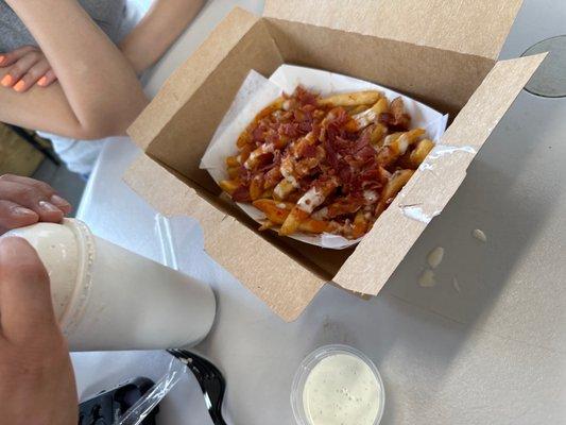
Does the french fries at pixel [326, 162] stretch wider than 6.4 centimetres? yes
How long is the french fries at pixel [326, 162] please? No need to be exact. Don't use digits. sixteen centimetres
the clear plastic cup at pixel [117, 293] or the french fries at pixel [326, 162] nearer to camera the clear plastic cup
